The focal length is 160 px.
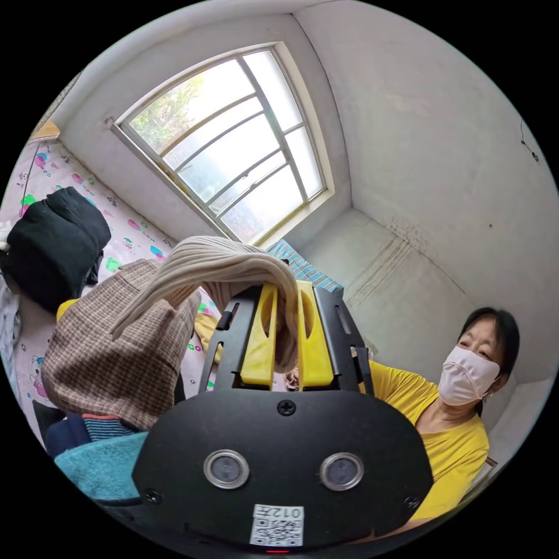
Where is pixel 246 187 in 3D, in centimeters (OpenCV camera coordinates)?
(-51.4, -144.7, 220.4)

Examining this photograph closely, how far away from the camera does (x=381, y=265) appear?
2669mm

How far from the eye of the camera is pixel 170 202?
1.591m

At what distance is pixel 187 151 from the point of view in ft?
4.667

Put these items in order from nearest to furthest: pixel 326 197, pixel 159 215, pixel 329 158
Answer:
pixel 159 215 < pixel 329 158 < pixel 326 197

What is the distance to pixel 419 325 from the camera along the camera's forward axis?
6.788ft

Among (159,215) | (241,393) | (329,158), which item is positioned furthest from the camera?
(329,158)

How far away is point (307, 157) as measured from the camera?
7.507 ft

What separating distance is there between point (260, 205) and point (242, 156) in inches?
34.62

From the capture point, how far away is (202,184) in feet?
6.049

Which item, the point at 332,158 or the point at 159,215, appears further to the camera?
the point at 332,158

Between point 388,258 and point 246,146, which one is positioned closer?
point 246,146

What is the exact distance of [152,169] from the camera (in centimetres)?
120.4

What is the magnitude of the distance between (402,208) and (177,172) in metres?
3.415

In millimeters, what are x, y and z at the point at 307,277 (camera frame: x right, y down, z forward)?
(378, -87, 2260)

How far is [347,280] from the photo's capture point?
9.345ft

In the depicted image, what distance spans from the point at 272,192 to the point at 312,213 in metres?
0.886

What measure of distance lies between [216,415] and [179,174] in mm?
2465

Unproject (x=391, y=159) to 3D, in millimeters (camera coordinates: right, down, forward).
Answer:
(1587, -1784, 1613)

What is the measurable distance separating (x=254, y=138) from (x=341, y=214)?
240.3 centimetres

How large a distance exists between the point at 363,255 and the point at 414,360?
2.077m

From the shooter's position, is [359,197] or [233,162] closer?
[233,162]

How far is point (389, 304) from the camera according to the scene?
241.1 cm
